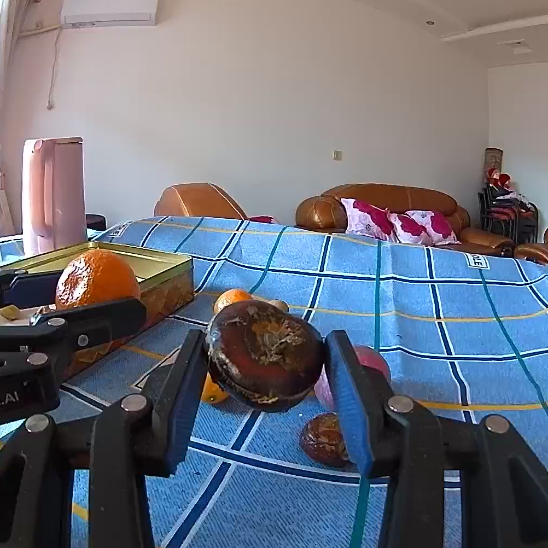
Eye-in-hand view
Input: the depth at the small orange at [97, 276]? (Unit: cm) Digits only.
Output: 14.6
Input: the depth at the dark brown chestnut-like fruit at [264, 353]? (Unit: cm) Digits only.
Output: 10.2
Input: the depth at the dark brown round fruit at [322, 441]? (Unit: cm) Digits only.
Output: 16.1
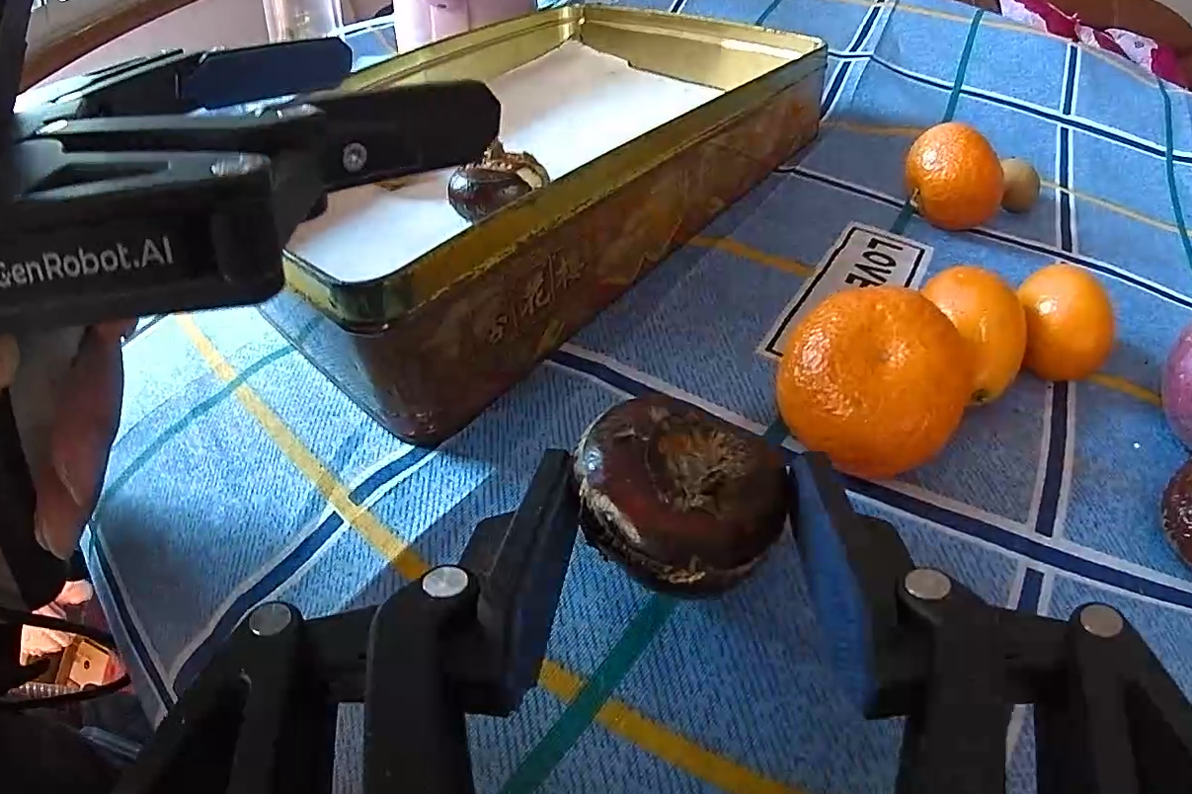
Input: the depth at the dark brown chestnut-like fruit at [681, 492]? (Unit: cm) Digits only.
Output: 10.2
